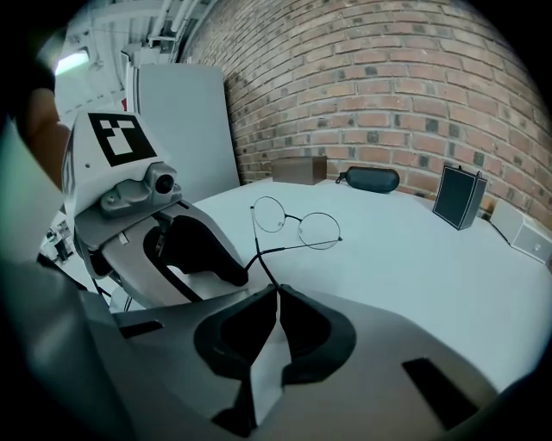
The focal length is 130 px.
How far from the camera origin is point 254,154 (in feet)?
2.417

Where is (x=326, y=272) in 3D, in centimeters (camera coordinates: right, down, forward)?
(5.8, 6.3, 14.8)

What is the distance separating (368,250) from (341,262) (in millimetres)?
50

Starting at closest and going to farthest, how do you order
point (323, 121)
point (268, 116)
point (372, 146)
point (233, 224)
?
point (233, 224) < point (372, 146) < point (323, 121) < point (268, 116)

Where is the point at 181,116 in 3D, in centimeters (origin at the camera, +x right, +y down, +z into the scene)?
(-49.3, -53.1, 46.1)

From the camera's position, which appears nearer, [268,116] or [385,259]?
[385,259]

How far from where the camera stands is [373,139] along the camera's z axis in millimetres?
335

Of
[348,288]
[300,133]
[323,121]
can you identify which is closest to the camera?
[348,288]

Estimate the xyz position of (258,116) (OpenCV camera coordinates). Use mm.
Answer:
(-111, -565, 588)

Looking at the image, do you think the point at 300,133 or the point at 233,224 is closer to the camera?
the point at 233,224

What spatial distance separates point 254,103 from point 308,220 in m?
0.725

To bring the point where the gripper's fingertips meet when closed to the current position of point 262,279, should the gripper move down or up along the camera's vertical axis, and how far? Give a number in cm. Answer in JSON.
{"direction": "down", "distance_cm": 2.0}

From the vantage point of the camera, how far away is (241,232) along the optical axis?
0.250 metres

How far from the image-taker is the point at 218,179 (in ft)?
2.408

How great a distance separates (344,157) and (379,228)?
35.0 cm

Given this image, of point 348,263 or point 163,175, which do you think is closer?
point 163,175

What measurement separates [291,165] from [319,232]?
33.5 centimetres

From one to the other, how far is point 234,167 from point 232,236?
695 mm

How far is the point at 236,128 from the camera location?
734 millimetres

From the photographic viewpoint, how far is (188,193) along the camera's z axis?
0.623 metres

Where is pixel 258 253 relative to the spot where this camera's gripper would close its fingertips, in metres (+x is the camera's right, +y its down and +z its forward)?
(-0.024, -0.004, 0.086)

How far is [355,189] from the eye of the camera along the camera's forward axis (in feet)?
1.240

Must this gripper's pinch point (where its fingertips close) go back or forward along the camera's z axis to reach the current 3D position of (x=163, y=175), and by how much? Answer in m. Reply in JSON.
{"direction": "back", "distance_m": 0.023}

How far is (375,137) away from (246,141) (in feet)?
2.296

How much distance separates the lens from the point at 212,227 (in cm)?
13.6

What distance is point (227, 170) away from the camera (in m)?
0.758

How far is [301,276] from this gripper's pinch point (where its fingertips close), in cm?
5.7
